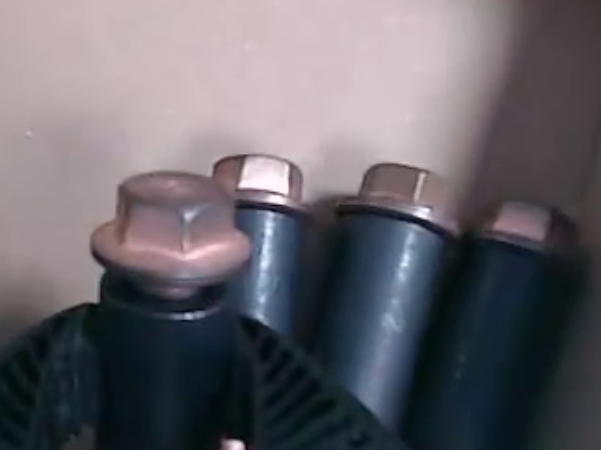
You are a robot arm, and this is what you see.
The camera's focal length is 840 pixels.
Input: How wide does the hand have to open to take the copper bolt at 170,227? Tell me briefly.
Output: 2.0 centimetres or so.
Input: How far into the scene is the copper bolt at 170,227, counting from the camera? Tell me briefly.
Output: The copper bolt at 170,227 sits about 11.4 centimetres away.
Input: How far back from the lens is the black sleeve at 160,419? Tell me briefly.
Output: 12.1 centimetres from the camera.
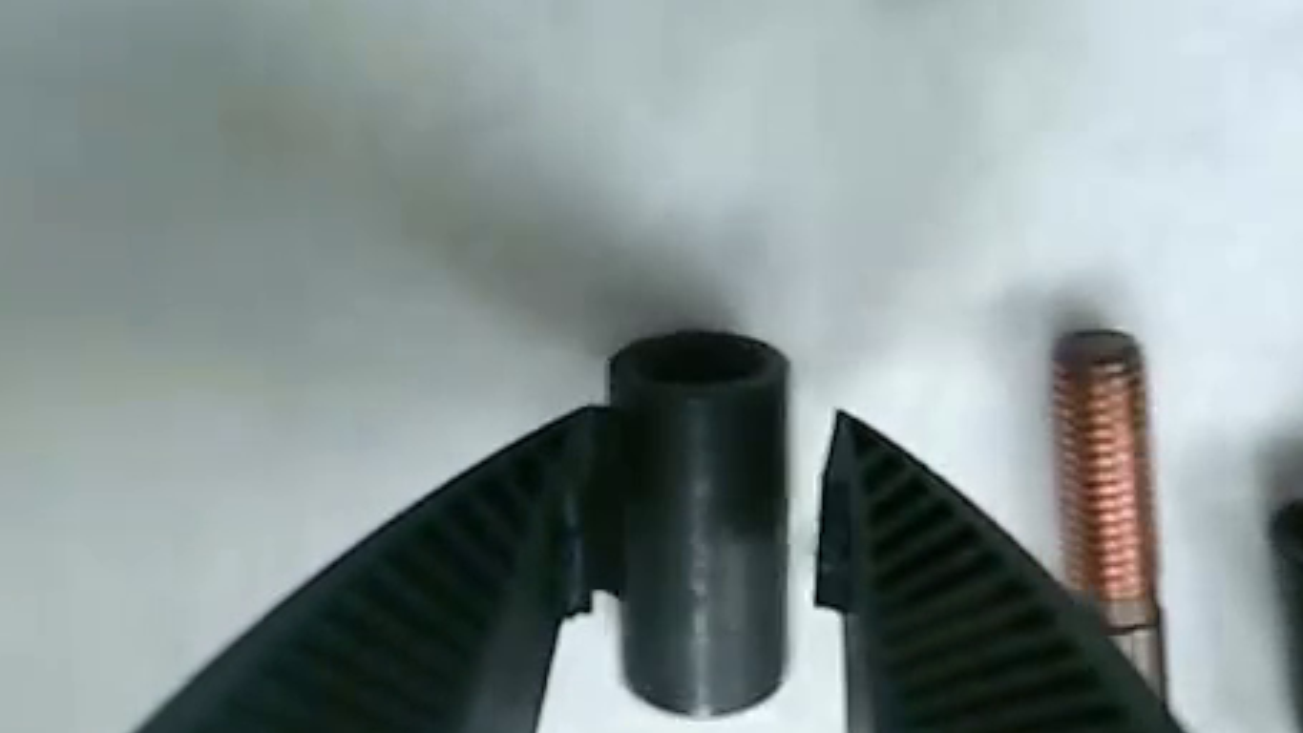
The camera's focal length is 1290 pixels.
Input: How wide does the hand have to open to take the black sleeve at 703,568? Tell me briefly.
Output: 1.6 centimetres or so.
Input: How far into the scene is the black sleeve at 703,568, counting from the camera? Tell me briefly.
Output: The black sleeve at 703,568 sits about 12.5 centimetres away.
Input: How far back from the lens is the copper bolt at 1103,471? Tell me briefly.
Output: 13.6 centimetres from the camera.
